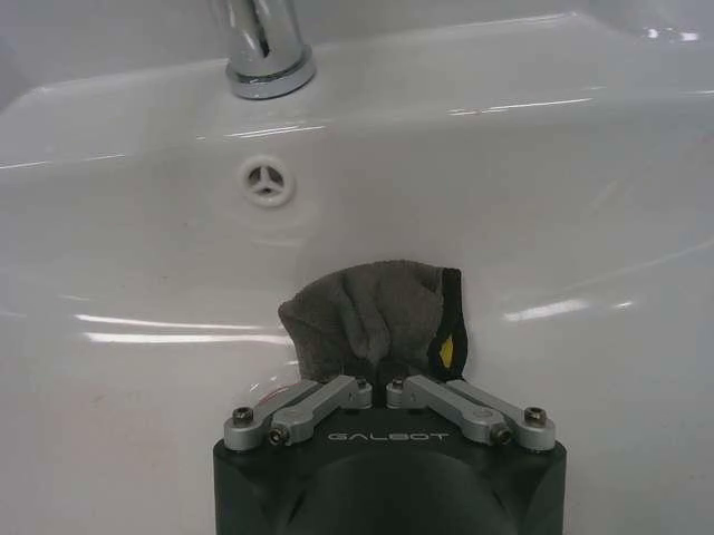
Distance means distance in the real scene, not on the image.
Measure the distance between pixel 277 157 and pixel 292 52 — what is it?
57 millimetres

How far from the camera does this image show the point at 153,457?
246 mm

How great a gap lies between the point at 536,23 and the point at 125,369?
1.026 feet

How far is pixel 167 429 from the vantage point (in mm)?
253

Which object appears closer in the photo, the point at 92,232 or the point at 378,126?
the point at 378,126

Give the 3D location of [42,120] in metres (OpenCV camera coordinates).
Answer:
(-0.177, -0.085, 0.245)

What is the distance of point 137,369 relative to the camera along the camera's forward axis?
27.2 cm

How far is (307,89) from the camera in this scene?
0.731 feet

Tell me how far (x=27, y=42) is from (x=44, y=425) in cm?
23.4

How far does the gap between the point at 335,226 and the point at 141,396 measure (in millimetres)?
159

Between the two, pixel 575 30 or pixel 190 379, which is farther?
pixel 190 379

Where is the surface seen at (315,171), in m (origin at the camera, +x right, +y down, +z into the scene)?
(-0.019, -0.050, 0.218)

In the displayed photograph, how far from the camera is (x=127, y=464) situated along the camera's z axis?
24.6 centimetres

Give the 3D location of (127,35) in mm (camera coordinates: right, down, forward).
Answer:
(-133, -139, 255)

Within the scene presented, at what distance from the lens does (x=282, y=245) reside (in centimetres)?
24.7

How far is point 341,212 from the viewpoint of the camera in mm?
233

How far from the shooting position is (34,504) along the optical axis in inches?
9.49

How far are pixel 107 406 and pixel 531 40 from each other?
318mm

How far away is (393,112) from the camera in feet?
0.690

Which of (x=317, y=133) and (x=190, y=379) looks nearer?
(x=317, y=133)

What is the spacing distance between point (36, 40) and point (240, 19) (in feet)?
0.478
